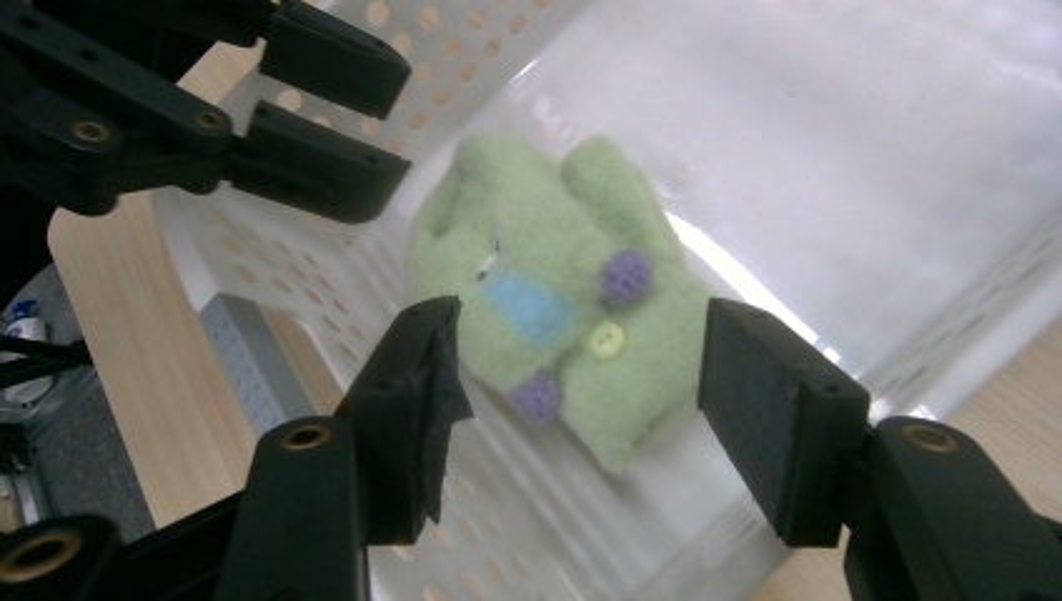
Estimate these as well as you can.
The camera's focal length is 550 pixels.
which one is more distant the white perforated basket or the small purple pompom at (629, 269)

the white perforated basket

